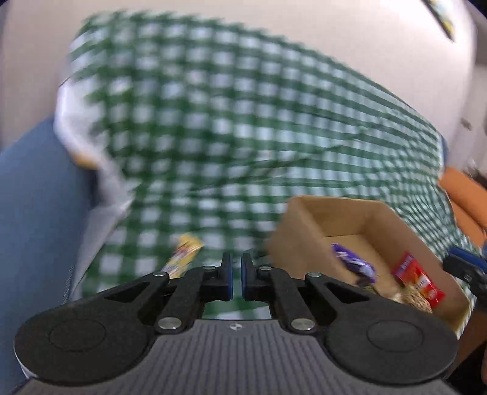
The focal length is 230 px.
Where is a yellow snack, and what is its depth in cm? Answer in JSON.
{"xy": [183, 255], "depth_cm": 32.4}
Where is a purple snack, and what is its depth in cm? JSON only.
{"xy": [353, 261], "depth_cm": 37.2}
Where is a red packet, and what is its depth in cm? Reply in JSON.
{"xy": [417, 283], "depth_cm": 32.9}
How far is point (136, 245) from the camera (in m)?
0.350
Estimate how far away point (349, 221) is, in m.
0.451
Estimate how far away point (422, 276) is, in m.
0.324
